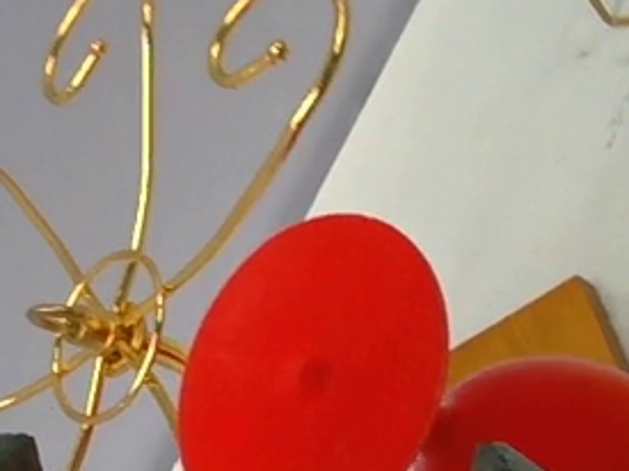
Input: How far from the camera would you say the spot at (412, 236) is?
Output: approx. 66.8 cm
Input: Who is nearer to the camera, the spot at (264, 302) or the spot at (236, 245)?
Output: the spot at (264, 302)
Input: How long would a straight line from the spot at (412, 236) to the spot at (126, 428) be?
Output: approx. 25.9 cm
